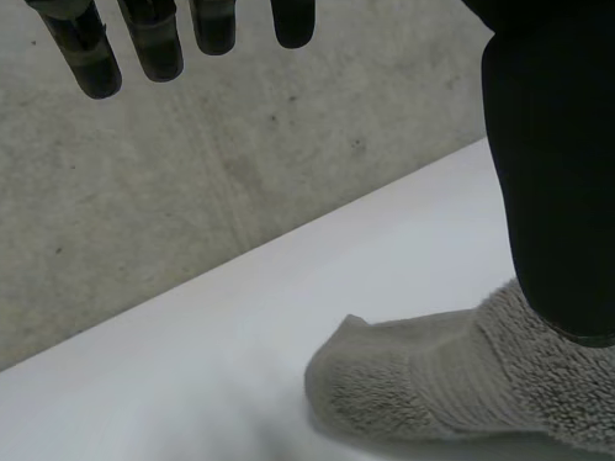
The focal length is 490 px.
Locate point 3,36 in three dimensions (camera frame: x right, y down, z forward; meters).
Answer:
(-0.322, -0.206, 0.512)

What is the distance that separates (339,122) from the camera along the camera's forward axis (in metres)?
0.700

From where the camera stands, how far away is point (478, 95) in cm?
81.2

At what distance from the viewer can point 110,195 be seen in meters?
0.576

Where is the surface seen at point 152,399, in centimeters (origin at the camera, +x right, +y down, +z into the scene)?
(-12.1, 13.2, 37.6)

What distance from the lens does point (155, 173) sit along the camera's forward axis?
0.596 metres

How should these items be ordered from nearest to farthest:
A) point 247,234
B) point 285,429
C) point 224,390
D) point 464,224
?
point 285,429 < point 224,390 < point 464,224 < point 247,234

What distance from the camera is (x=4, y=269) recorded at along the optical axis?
0.536m

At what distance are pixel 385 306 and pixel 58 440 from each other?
0.273 metres

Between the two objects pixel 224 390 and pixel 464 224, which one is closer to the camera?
pixel 224 390

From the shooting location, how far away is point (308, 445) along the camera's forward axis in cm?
28.2

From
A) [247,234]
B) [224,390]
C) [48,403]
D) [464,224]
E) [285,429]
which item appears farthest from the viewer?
[247,234]

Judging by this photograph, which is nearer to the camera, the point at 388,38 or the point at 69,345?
the point at 69,345

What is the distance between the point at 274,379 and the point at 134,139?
1.203 ft

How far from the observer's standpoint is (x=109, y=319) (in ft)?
1.928

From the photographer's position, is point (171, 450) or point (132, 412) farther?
point (132, 412)

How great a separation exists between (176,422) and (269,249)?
12.38 inches

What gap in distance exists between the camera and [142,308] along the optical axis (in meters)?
0.579

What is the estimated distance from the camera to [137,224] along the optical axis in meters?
0.593

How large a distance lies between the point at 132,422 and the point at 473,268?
297 millimetres

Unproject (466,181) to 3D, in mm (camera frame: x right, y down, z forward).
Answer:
(216, -66, 653)

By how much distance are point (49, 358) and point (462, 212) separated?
0.486 meters

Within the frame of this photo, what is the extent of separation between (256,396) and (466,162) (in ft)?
1.749
